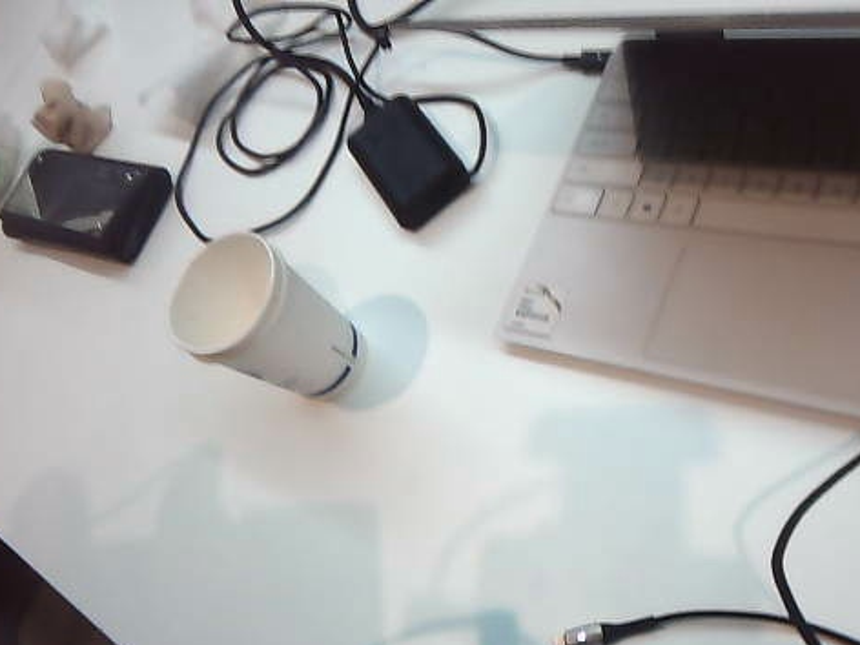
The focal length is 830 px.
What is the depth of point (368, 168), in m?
0.54
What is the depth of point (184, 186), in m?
0.65
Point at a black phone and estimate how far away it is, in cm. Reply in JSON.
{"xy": [93, 204], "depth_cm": 65.5}
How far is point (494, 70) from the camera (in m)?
0.55
